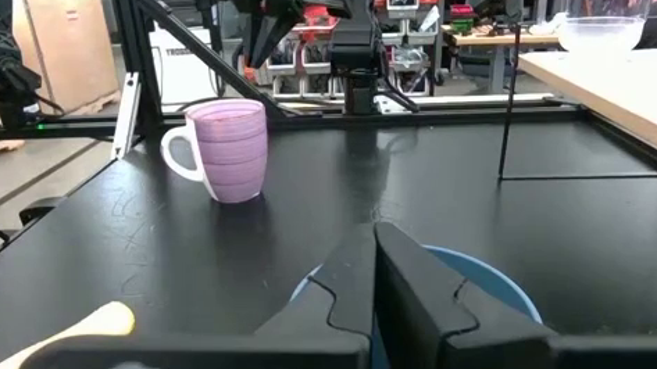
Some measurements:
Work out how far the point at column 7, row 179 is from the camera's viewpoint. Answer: Roughly 275.8cm from the viewpoint.
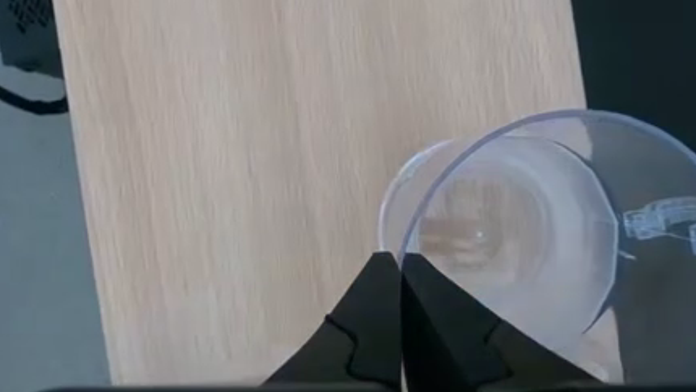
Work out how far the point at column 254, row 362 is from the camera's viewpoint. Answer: Roughly 20.8cm from the viewpoint.
